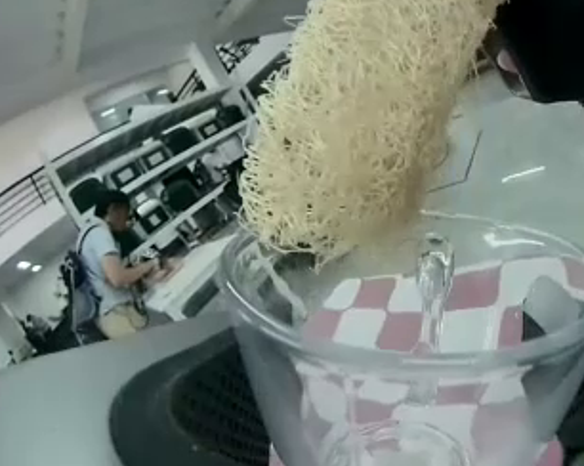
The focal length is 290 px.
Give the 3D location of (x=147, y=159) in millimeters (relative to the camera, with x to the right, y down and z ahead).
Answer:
(-1228, -552, 2467)

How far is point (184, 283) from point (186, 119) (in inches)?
80.71

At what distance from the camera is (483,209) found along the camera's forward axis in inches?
65.66

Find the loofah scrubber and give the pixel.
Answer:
[363, 88]

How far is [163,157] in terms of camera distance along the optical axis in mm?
2537

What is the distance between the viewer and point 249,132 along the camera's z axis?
3.428 m

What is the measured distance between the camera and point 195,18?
2.984m

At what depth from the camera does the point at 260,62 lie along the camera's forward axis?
5.016 meters

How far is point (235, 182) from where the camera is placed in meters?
2.647

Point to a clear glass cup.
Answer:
(415, 413)

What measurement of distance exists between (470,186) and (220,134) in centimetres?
238.0

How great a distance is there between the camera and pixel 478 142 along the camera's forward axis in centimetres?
251.5

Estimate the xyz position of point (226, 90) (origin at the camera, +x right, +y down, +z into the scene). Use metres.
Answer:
(-0.782, -1.456, 2.997)

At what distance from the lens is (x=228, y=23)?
10.356ft

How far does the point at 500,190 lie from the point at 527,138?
2.662 ft
